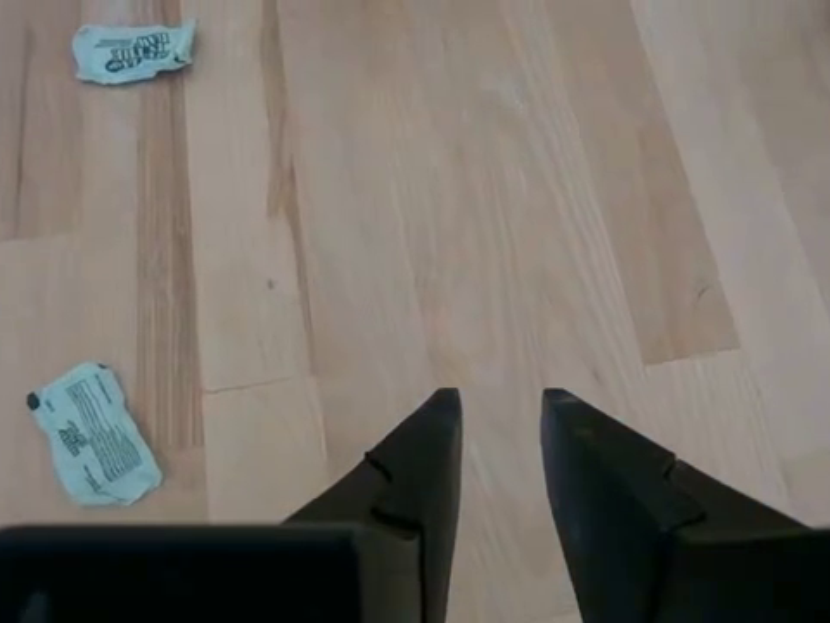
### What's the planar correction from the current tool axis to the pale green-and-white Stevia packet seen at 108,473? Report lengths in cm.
left: 13.8; down: 7.6

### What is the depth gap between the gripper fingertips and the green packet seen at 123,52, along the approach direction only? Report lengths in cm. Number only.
19.4

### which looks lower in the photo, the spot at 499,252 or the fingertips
the fingertips

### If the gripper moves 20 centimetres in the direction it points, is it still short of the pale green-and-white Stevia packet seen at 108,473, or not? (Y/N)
N

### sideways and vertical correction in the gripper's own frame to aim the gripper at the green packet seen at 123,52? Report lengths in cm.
left: 16.2; up: 7.9

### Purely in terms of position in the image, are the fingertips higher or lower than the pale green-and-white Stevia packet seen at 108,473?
higher

